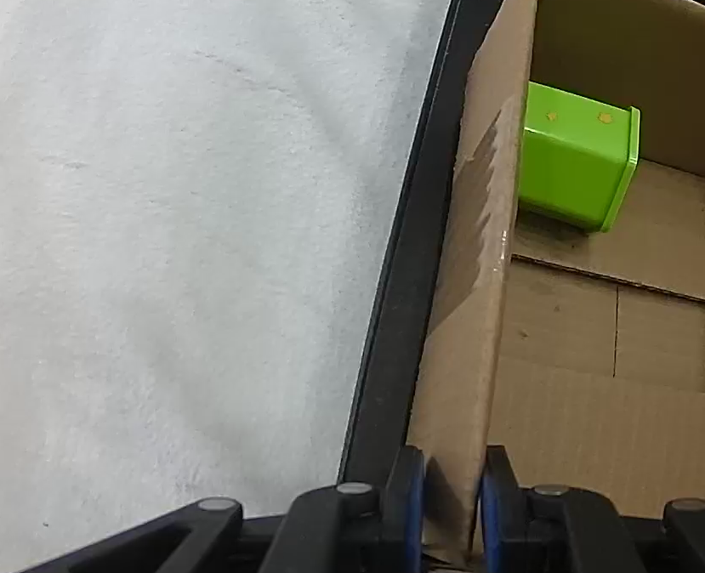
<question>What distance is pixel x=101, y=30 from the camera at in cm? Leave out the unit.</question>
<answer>28.9</answer>
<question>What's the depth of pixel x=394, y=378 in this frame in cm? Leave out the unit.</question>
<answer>22.9</answer>
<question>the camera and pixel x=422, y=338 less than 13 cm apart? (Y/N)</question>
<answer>N.</answer>
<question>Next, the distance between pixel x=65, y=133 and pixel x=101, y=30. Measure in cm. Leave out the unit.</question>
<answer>6.5</answer>
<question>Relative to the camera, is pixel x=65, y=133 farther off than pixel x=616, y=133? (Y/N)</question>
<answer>Y.</answer>
